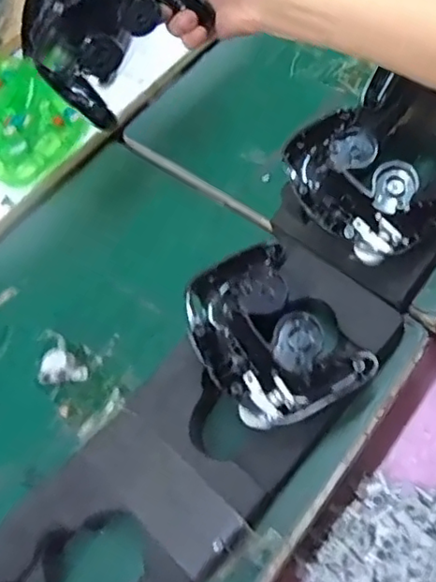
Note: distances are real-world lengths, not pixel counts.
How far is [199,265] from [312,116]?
0.699 ft

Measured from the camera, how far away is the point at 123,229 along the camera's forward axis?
610 millimetres

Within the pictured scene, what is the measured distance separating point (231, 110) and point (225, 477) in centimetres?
40.6

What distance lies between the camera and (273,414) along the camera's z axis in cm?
41.7

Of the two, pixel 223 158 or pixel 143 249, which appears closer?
pixel 143 249

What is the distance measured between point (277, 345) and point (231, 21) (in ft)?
0.835

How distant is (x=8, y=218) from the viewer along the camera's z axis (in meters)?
0.644

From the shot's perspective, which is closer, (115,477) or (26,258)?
(115,477)

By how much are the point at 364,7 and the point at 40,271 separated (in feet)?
1.270

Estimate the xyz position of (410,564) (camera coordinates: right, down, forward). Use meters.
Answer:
(0.144, 0.200, 0.459)

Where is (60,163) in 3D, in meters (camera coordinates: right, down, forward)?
(-0.164, -0.136, 0.650)

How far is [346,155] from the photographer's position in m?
0.474

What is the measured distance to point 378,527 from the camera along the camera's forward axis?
1.571ft

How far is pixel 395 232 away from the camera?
451mm

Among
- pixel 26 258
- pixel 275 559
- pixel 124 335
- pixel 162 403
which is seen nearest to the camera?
pixel 275 559

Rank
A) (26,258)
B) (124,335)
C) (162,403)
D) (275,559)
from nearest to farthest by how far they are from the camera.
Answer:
(275,559) < (162,403) < (124,335) < (26,258)

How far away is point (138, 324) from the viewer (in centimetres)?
54.5

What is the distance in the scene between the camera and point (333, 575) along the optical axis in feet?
1.570

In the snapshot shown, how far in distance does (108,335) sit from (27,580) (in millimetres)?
186

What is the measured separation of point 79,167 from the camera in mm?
657

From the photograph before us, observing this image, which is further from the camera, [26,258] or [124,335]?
[26,258]

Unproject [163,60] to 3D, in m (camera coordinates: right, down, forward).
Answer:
(-0.065, -0.272, 0.697)

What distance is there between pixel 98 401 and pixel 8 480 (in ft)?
0.296
